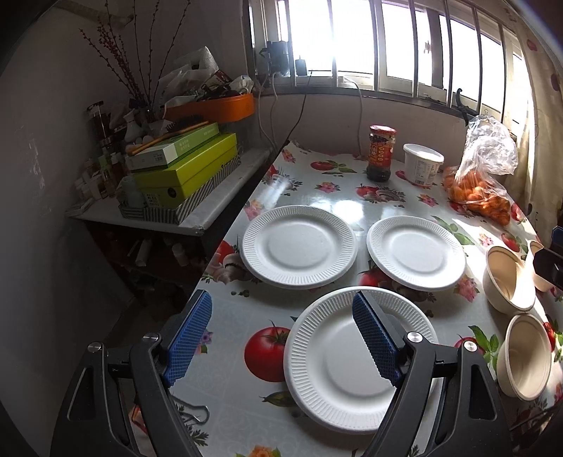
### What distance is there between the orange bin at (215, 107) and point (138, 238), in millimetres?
638mm

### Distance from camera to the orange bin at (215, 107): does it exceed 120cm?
no

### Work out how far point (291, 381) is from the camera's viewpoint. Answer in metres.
0.176m

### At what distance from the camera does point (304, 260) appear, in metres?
0.311m

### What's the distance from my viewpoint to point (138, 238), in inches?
31.4in

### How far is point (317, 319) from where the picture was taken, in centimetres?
23.1cm

